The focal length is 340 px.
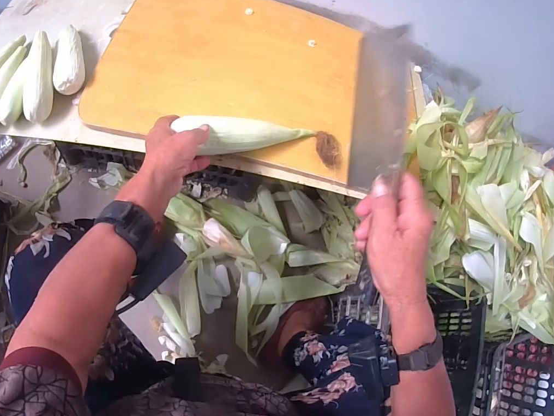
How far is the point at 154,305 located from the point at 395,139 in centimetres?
59.8

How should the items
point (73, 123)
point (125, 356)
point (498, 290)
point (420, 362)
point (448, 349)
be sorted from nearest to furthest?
1. point (420, 362)
2. point (125, 356)
3. point (73, 123)
4. point (498, 290)
5. point (448, 349)

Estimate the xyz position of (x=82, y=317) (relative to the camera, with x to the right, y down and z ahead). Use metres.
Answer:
(-0.148, 0.082, 0.216)

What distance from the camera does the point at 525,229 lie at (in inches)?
21.89

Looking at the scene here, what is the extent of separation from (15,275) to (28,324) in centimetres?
7.8

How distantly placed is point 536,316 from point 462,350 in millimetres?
258

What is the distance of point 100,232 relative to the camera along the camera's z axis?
265 millimetres

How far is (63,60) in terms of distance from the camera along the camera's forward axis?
0.407 meters

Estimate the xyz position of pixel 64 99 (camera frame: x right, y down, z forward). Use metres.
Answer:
(-0.328, -0.181, 0.433)

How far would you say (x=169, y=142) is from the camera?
1.113ft

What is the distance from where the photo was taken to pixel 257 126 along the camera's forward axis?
457mm

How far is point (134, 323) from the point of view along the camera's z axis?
662mm

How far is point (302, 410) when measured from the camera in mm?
400

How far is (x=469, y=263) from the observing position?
0.622m

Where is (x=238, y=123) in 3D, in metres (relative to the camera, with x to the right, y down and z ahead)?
(-0.049, -0.113, 0.437)

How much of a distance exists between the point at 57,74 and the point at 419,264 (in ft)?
1.769

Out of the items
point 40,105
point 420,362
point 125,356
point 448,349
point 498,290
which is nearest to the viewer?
point 420,362

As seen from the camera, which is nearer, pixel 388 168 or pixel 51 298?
pixel 51 298

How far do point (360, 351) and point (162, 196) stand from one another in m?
0.249

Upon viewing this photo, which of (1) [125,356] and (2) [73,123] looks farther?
(2) [73,123]

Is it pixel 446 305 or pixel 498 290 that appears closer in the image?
pixel 498 290

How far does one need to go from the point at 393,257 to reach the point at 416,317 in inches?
2.48

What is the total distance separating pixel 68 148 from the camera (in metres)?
0.637
